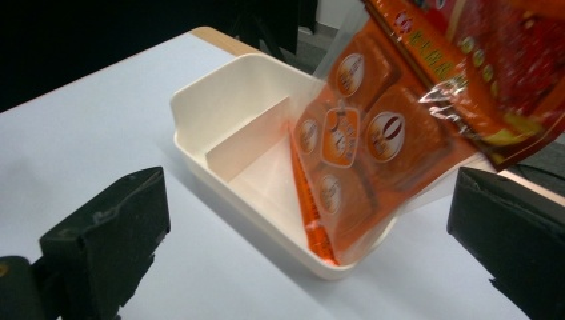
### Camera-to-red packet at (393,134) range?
The red packet at (393,134) is at a depth of 19.7 cm.

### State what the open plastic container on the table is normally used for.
It is normally used for holding and organising small items.

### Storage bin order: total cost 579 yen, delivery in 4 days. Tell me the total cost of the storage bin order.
579 yen

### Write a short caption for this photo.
Shiny orange and red packaging sits in and above a cream plastic bin on a white table, between two dark gripper fingers.

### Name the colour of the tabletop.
The tabletop is white.

